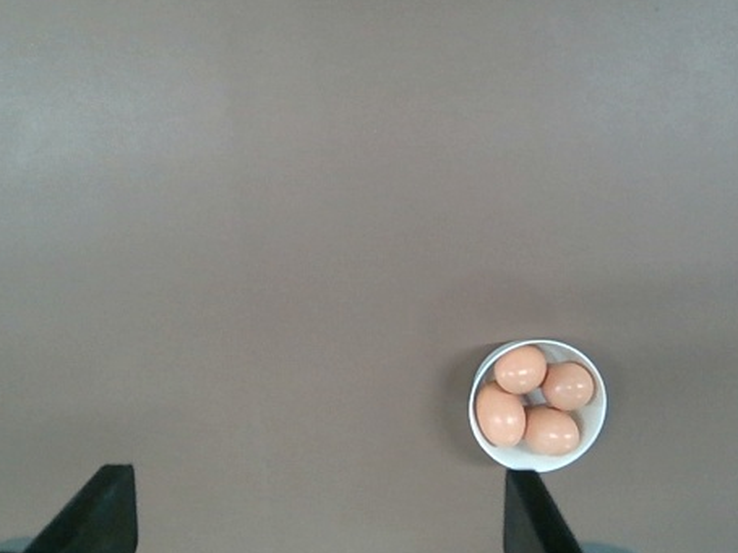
Tell me how wide the egg at [498, 409] is. In cm, please. Just the number. -> 4
So how far is the white bowl at [519, 458] from the egg at [498, 409] (cm)? Just the number. -> 5
